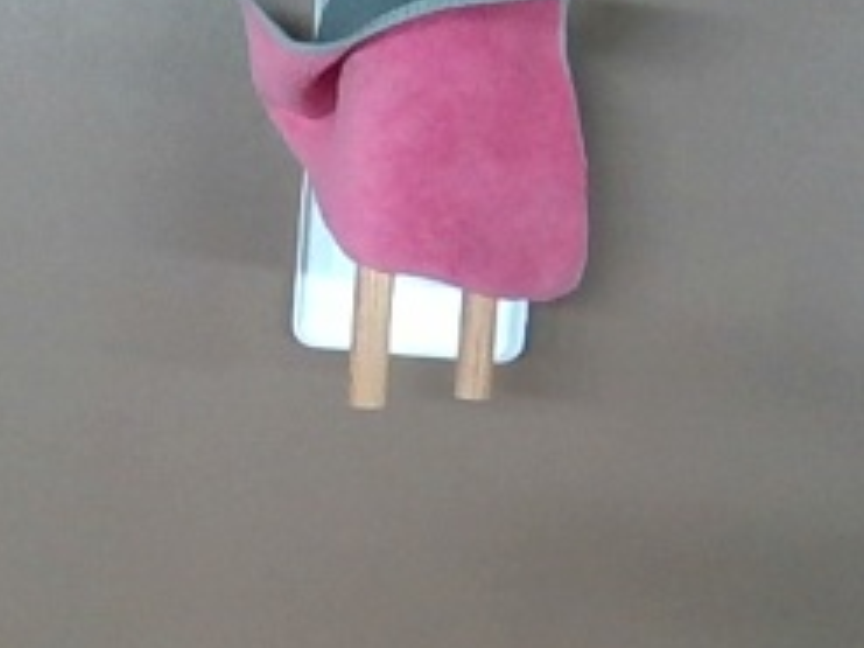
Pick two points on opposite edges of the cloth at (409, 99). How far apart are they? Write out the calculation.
True size ≈ 12.4 cm
Edge pixels: (258, 85), (575, 115)
Size in the image = sqrt((575 - 258)^2 + (115 - 85)^2) = 318 px
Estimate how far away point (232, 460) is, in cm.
63.9
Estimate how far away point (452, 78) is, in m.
0.48
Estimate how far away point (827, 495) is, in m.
0.63
